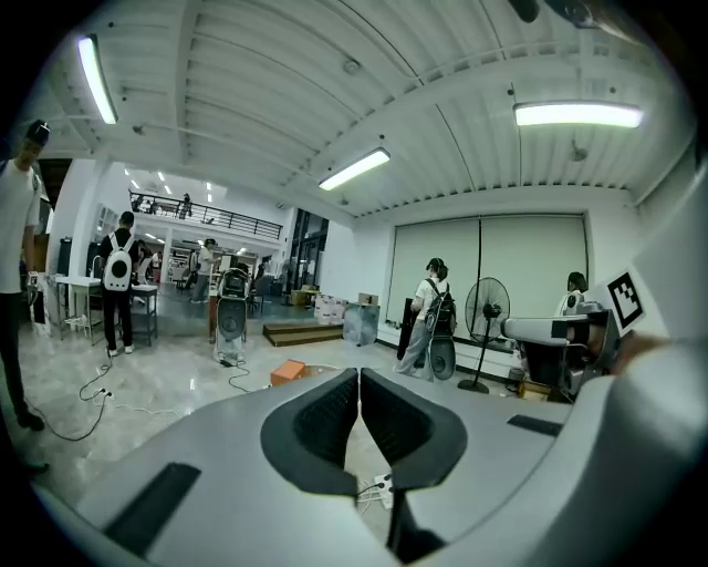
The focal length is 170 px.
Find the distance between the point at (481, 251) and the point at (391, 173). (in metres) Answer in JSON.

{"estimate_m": 1.91}

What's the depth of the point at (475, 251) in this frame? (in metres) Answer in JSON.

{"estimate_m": 2.43}

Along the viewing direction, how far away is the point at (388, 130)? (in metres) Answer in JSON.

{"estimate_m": 1.45}

